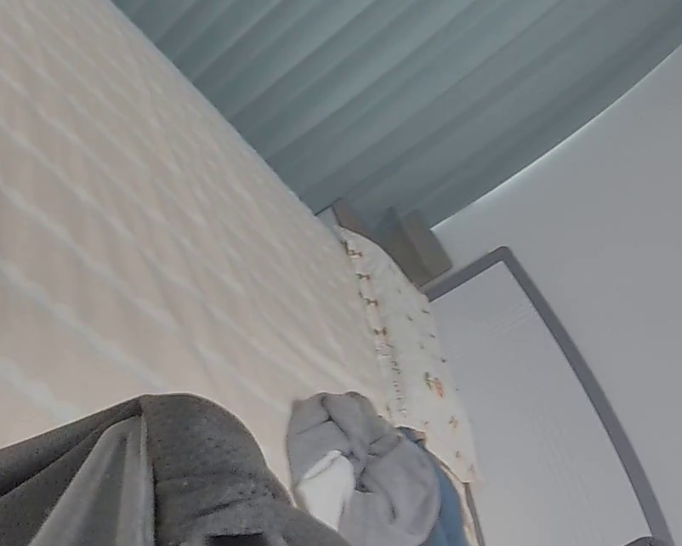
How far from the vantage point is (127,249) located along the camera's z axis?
0.43 metres

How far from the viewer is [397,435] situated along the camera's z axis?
0.63m

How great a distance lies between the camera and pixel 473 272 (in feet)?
5.49

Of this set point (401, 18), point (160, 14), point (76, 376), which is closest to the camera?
point (76, 376)

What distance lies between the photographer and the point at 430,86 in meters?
1.52

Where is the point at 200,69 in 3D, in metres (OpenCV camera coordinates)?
(-0.415, -0.651, 1.267)

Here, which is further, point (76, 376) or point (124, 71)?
point (124, 71)

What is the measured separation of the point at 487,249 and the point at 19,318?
5.469 feet

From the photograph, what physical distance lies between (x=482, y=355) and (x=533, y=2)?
116.5 centimetres

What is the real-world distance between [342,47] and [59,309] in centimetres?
131.2

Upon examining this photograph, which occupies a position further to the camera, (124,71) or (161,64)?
(161,64)

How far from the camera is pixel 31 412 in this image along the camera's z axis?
0.24m

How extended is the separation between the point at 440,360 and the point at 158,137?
3.275 ft

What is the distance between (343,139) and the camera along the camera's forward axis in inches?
61.86

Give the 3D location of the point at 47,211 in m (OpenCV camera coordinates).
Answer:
(-0.262, -0.052, 0.337)

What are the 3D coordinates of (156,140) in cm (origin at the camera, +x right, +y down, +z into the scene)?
(-28.0, -20.8, 63.1)

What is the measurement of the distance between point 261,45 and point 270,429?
117.8 cm

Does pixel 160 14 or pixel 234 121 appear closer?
pixel 160 14

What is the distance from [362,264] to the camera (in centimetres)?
137.1

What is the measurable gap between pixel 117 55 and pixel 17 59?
0.32m

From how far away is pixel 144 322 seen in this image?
0.40 meters

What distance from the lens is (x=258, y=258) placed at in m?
0.76

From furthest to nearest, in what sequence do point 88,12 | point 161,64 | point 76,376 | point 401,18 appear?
point 401,18, point 161,64, point 88,12, point 76,376
